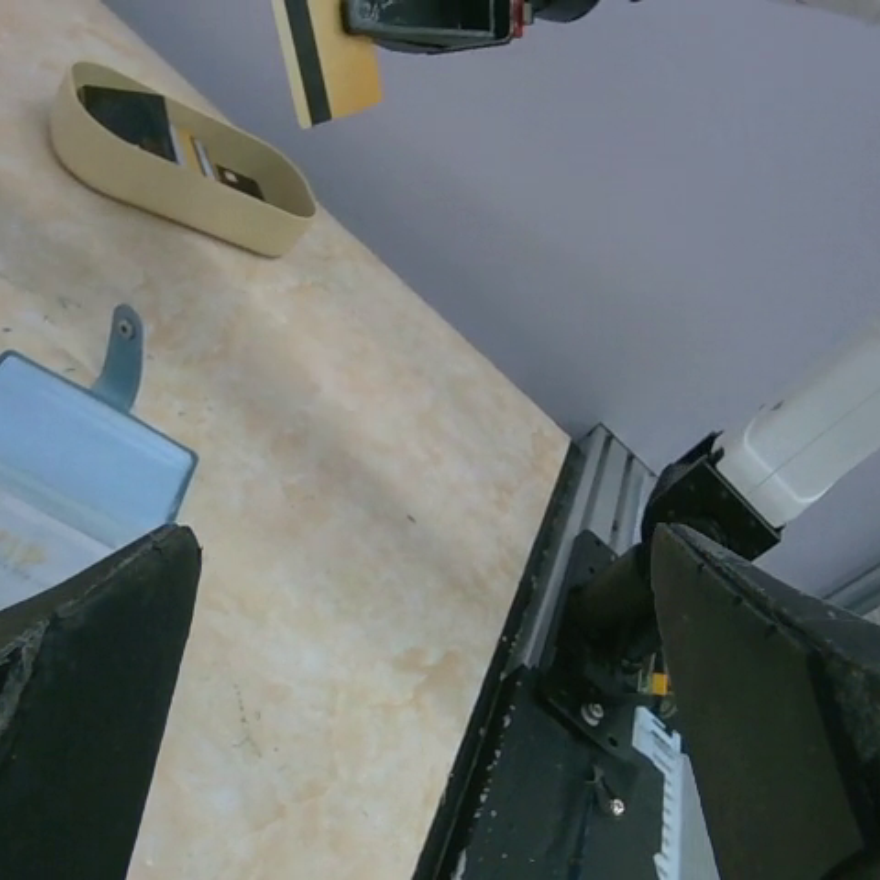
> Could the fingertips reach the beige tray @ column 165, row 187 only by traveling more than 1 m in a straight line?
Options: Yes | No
No
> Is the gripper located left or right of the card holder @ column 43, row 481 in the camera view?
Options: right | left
right
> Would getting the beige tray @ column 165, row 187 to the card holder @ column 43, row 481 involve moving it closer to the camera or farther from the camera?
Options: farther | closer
closer
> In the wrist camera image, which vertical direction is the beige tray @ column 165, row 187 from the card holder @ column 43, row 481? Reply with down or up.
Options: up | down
up
